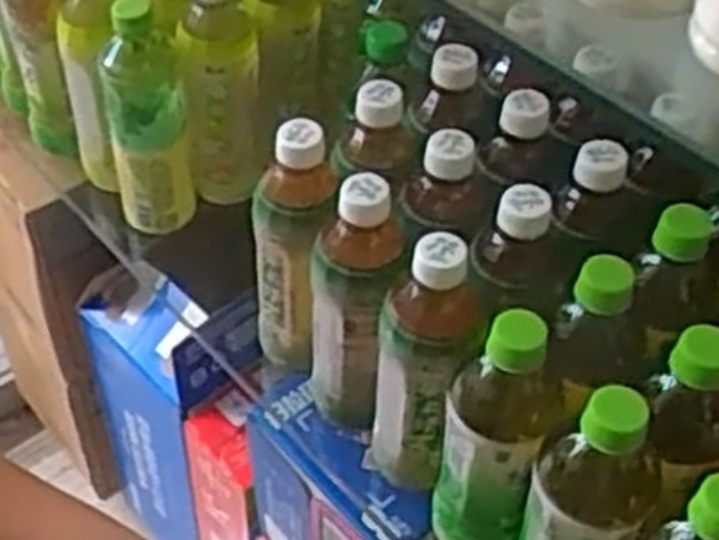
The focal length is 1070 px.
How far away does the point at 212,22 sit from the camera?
2.734 ft

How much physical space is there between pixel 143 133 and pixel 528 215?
33.3 cm

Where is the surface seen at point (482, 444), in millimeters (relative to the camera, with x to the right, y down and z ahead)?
(70, 99, 618)

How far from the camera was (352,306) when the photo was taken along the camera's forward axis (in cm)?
67.9

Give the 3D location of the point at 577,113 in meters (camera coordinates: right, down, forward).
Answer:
(0.152, -0.109, 0.757)

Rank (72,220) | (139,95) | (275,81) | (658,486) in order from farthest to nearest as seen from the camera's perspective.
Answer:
(72,220), (275,81), (139,95), (658,486)

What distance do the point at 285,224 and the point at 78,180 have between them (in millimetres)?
369

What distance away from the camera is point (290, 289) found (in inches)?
29.24

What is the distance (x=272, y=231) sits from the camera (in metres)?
0.704

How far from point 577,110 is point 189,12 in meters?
0.308

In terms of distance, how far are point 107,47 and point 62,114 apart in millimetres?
155

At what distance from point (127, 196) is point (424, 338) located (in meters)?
0.365

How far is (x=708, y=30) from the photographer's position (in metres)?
0.386

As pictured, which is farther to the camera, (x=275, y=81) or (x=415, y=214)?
(x=275, y=81)

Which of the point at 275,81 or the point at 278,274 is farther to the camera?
the point at 275,81

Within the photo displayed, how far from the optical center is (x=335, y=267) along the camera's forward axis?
2.196ft

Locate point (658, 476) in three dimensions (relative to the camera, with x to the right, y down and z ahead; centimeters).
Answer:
(15.9, 11.0, 58.3)

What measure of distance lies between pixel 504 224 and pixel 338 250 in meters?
0.122

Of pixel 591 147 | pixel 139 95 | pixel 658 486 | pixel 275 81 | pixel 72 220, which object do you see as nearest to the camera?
pixel 658 486

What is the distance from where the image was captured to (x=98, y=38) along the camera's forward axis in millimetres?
812

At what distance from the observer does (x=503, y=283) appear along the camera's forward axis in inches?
26.39

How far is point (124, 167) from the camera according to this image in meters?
0.879

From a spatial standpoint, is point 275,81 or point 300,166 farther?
point 275,81
